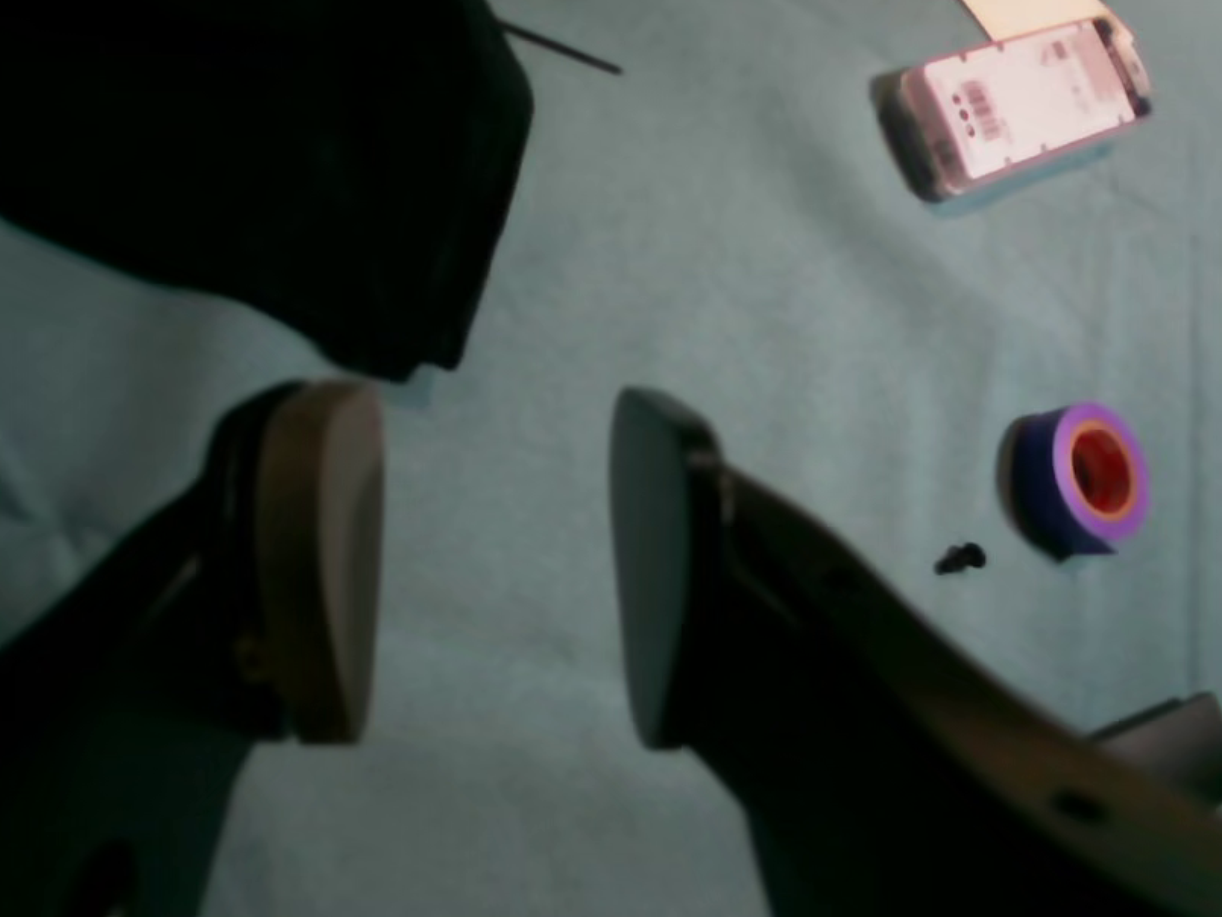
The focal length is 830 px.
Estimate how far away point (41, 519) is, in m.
0.184
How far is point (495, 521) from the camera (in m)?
0.226
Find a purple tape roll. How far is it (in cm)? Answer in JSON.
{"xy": [1077, 450], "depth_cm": 30.5}
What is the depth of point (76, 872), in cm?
6.1
